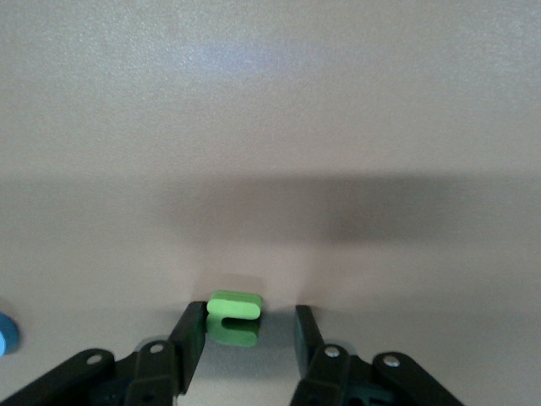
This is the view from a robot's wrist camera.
What is the distance between the camera and pixel (40, 108) (inches)? Leave out the unit. -> 5.4
How distant is pixel (500, 274) from pixel (357, 142) (inches)? Leave out the unit. -> 3.5
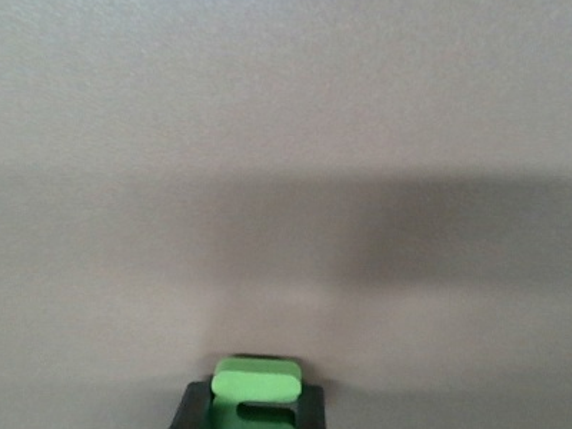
What is the distance between the camera and pixel (175, 298) (inches)? Leave out the unit. -> 6.2
How distant is pixel (266, 301) from pixel (525, 60) (inches)? Leave out the unit. -> 3.7
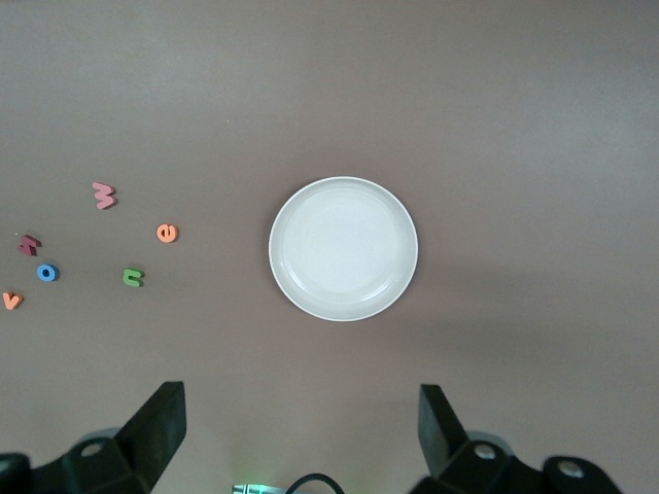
What is the distance between the camera and pixel (559, 36) (inches)? Leave out the unit. -> 19.2
How distant is pixel (567, 350) from pixel (601, 156) (inches)? Leave out the unit. -> 11.0
